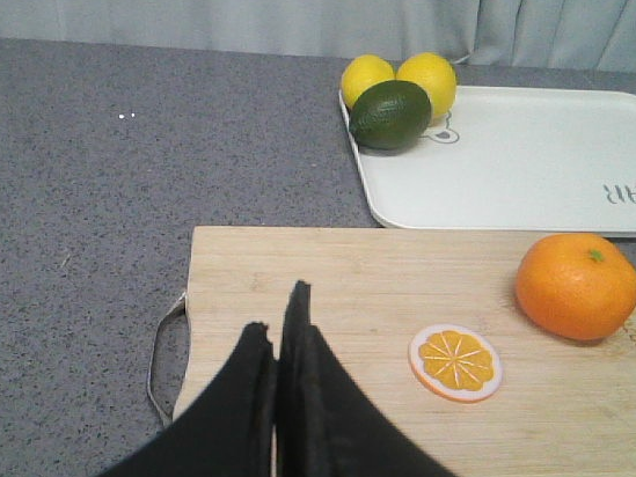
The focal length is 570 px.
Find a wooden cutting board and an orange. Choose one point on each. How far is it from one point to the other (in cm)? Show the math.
Wooden cutting board: pixel (560, 444), depth ≈ 32.6 cm
Orange: pixel (578, 287), depth ≈ 35.9 cm
Gap in the image plane ≈ 9.0 cm
Depth gap = 35.9 - 32.6 = 3.3 cm
Straight-line distance = sqrt(gap in the image plane^2 + depth gap^2) = sqrt(9.0^2 + 3.3^2) = 9.6 cm
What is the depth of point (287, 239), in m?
0.440
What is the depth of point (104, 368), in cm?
35.6
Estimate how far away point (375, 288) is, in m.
0.408
